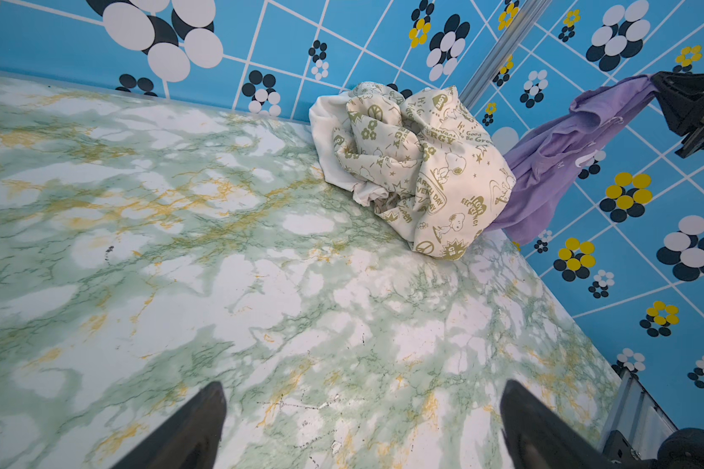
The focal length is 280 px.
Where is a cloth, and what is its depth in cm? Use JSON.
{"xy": [409, 152], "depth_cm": 44.4}
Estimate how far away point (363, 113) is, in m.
0.493
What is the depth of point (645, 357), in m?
0.604
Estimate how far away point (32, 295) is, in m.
0.234
